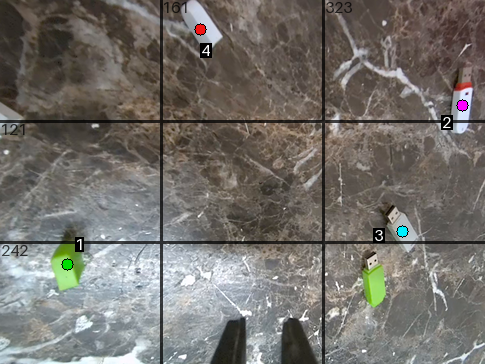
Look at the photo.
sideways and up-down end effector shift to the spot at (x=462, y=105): 184 mm to the right, 39 mm up
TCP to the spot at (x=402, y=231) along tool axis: 142 mm
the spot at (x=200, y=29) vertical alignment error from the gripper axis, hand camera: 93 mm up
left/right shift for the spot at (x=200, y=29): 31 mm to the left
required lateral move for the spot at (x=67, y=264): Left
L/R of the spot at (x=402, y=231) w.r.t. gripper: Right
